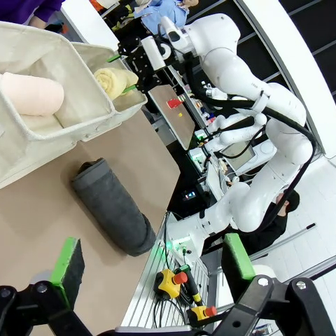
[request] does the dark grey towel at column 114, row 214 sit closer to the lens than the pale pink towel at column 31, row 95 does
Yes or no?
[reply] No.
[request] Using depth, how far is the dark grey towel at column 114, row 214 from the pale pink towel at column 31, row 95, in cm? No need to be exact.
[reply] Approx. 27 centimeters.
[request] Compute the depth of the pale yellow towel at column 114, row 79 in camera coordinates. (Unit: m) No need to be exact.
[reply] Approx. 0.58 meters.
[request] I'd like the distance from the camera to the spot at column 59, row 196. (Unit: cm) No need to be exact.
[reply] Approx. 44 centimeters.
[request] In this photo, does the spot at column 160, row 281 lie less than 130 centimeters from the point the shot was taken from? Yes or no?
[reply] Yes.
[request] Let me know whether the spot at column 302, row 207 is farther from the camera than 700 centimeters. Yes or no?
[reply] No.
